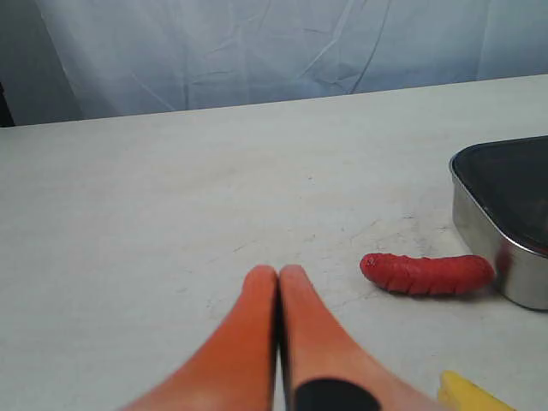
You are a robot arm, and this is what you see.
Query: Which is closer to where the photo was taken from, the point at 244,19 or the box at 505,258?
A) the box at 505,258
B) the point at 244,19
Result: A) the box at 505,258
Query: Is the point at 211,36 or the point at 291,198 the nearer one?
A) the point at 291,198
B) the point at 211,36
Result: A) the point at 291,198
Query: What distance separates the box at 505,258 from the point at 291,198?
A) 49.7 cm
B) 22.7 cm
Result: B) 22.7 cm
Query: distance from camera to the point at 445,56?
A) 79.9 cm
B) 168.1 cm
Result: A) 79.9 cm
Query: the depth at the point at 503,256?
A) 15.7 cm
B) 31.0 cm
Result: B) 31.0 cm
